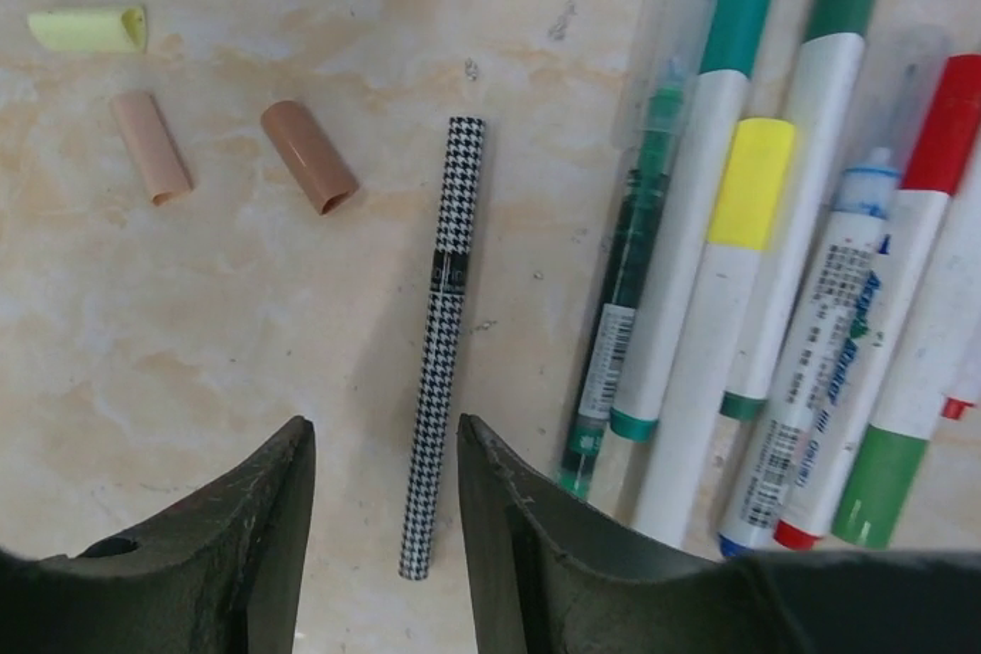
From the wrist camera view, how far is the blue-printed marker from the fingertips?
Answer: About 105 mm
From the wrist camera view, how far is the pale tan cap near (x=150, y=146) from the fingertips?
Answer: About 107 mm
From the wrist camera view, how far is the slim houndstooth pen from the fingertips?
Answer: About 30 mm
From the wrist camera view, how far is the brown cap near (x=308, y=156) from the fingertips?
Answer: About 76 mm
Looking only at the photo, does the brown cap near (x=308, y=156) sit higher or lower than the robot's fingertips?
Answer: Higher
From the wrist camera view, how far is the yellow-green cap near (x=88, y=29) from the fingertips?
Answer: About 143 mm
